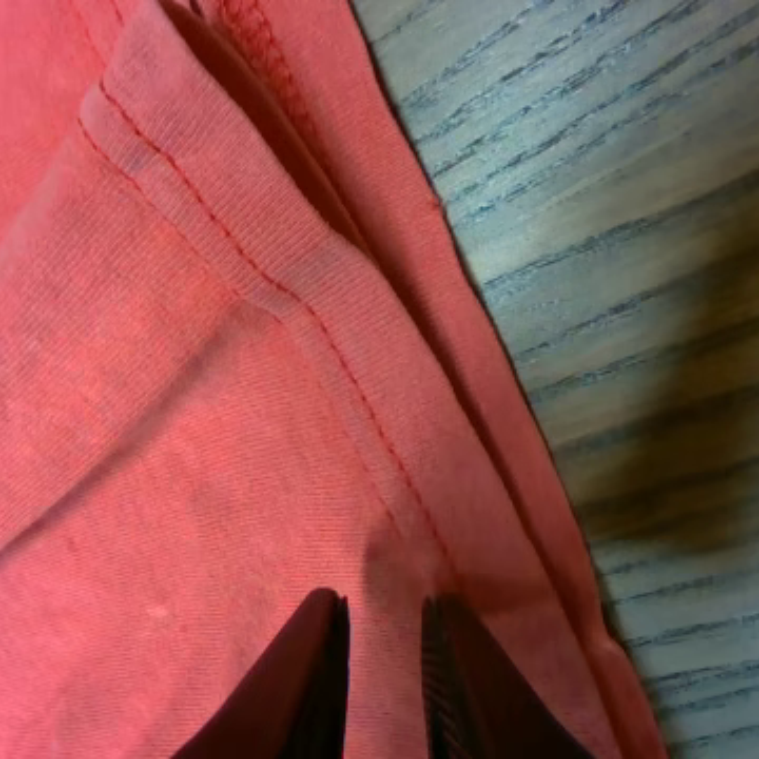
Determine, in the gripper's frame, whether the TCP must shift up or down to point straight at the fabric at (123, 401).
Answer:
up
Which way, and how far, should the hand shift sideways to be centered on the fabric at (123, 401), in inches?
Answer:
1.7 in to the left
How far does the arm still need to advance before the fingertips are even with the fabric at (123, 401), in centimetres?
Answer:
2.9 cm
